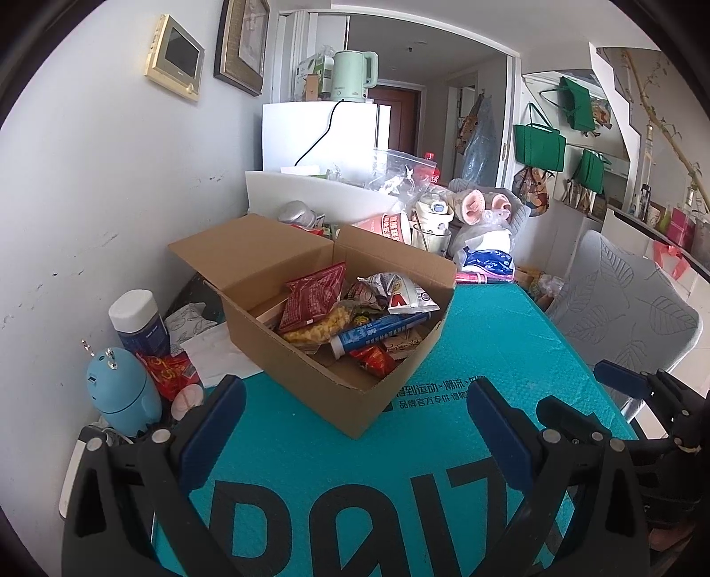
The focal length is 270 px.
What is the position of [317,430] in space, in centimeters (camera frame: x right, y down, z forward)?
(-4.0, 14.3, 27.4)

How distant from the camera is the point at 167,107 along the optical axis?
13.72 inches

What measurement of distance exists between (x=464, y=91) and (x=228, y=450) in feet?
11.672

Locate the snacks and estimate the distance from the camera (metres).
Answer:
[346, 314], 0.372 metres

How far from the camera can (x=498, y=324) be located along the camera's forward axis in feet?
1.466

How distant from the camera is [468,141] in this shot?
1.952 m

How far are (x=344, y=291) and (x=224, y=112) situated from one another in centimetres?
72.0

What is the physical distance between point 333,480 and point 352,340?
0.579 ft

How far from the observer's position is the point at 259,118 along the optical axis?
1.051 m

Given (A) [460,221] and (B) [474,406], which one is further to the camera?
(A) [460,221]

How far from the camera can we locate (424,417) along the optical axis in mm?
292

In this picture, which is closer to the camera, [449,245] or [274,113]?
[449,245]

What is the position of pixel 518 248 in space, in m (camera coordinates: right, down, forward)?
(1.427, -0.446, 2.016)

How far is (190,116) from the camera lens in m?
0.454

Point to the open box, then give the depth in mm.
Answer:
(311, 382), 260 mm

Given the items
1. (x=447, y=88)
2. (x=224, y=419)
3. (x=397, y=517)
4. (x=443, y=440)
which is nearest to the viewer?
(x=224, y=419)

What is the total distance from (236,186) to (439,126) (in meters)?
2.954

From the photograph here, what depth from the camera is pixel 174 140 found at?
1.371 feet

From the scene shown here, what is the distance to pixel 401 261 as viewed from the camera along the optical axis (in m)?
0.419
